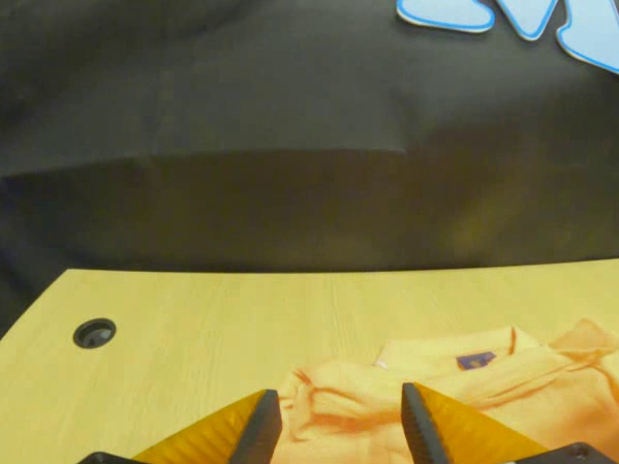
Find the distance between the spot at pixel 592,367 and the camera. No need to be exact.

It's roughly 8 inches from the lens.

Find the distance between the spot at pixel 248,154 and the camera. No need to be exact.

It's roughly 14 inches from the lens.

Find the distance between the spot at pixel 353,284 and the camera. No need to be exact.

It's roughly 16 inches from the lens.

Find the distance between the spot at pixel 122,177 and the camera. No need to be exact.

It's roughly 14 inches from the lens.

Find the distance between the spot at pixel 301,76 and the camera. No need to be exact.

It's roughly 13 inches from the lens.

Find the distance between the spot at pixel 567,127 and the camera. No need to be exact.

It's roughly 13 inches from the lens.

